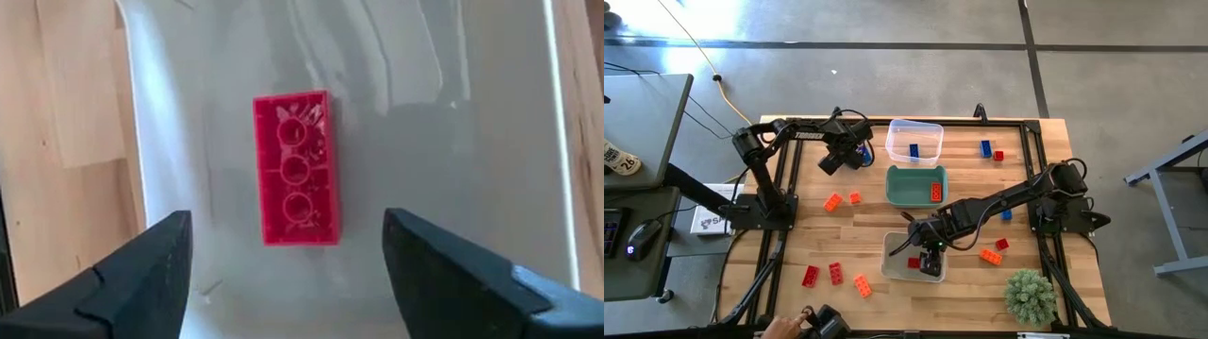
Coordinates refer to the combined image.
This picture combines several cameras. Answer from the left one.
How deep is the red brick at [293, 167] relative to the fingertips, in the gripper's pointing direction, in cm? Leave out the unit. 8.1
